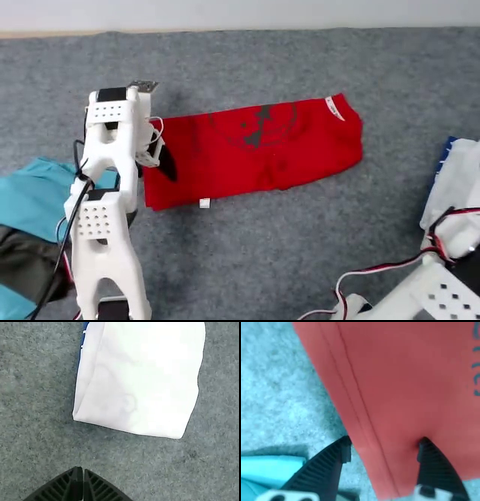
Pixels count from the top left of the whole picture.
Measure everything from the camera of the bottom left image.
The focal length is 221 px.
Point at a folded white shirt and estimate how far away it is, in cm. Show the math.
Pixel: (142, 374)
Opposite edges: (78, 366), (197, 381)
Size in the image = √((197 − 78)² + (381 − 366)²) = 120 px
Physical size ≈ 15.1 cm
Distance from the camera = focal length × physical size / size in the image = 221 × 15.1 / 120 = 27.8 cm
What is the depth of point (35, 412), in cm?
28.6
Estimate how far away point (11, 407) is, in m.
0.281
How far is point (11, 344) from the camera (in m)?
0.288
